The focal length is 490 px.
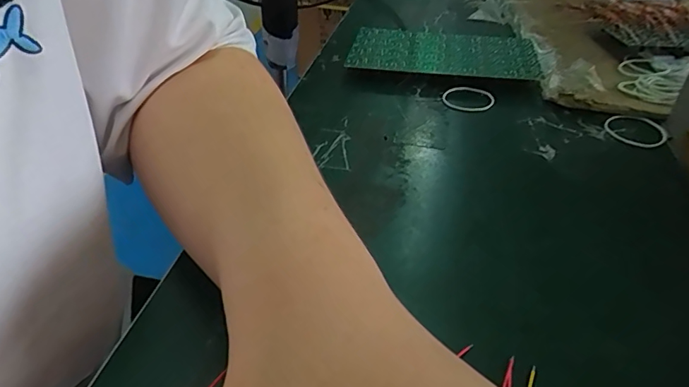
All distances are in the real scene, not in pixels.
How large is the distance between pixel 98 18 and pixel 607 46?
470mm

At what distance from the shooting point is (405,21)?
0.589 metres

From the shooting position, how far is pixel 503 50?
0.490 metres

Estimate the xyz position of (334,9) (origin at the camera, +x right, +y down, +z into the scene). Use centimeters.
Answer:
(-4.3, -78.1, 206.2)

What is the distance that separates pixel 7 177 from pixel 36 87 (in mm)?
36

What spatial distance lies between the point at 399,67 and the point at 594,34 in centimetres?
24.5

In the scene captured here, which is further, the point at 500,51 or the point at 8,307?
the point at 500,51

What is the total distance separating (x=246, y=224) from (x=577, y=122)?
1.044ft

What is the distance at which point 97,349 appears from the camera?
0.249 meters

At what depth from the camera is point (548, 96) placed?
0.416 metres

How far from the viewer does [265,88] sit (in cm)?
29.9

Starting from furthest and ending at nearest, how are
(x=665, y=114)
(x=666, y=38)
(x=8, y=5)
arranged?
(x=666, y=38) > (x=665, y=114) > (x=8, y=5)

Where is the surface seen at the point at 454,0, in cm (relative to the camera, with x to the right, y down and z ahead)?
(15.6, -27.2, 68.5)

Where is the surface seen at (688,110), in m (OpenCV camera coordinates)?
(0.258, -0.062, 0.363)

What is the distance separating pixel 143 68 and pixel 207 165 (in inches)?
3.62

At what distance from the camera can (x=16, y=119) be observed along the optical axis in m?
0.182

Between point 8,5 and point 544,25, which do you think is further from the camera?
point 544,25

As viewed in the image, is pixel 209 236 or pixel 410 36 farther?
pixel 410 36

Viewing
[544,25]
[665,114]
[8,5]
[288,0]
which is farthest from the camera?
[288,0]

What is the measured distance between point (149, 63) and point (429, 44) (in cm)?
30.4

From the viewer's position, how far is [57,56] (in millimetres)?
192

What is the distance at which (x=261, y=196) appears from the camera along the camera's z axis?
186mm

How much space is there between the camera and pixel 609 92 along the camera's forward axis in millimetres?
414
